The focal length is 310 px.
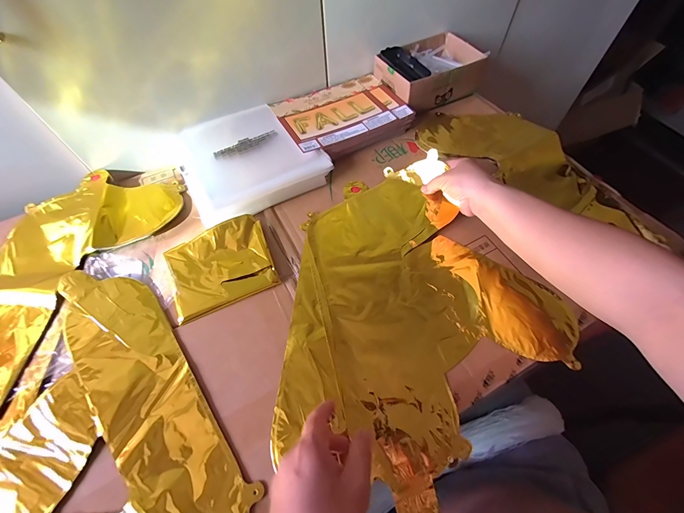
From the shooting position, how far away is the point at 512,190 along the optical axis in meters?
0.38

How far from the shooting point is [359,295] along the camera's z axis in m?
0.42

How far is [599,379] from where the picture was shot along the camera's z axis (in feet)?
3.00

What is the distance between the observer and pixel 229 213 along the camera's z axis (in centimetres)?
46.4

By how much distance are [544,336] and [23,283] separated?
71.4 centimetres

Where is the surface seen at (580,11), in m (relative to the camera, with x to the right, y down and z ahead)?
(0.706, -0.725, 0.915)

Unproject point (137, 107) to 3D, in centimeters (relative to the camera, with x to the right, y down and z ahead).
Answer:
(-32.9, -24.0, 49.9)

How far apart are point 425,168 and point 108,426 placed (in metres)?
0.53

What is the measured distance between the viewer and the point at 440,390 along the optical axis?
0.36 m

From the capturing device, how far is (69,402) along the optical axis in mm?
355

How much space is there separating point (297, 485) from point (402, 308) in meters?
0.23

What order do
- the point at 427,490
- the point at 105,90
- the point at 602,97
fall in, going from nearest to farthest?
the point at 427,490 < the point at 105,90 < the point at 602,97

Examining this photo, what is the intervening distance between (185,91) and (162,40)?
0.07m

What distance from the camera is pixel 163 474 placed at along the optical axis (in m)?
0.32

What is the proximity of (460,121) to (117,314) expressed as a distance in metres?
0.66

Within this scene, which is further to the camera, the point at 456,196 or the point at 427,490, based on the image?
the point at 456,196

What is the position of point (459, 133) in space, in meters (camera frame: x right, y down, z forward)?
(0.224, -0.233, 0.586)

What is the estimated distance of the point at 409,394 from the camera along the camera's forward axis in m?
0.36

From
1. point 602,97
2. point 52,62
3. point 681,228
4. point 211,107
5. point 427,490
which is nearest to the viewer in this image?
point 427,490

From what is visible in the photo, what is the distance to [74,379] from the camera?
36.9cm

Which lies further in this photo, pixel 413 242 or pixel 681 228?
pixel 681 228

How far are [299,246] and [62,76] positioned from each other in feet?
1.31

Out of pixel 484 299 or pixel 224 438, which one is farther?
pixel 484 299
